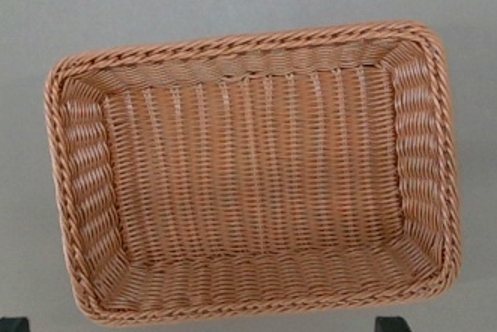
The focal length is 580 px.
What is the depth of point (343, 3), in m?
0.548
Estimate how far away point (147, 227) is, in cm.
56.6
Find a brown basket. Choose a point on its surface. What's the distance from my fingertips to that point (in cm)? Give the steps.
Where the fingertips would meet: at (203, 330), depth ~ 16.4 cm
Brown basket: at (251, 38), depth ~ 49.0 cm
Forward = object depth - fingertip depth = 49.0 - 16.4 = 32.6 cm
Right of the fingertips ~ 2.0 cm
Down from the fingertips ~ -12.3 cm
Distance = sqrt(forward**2 + right**2 + down**2) = sqrt(32.6**2 + 2.0**2 + (-12.3)**2) = 34.9 cm
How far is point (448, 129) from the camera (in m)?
0.481
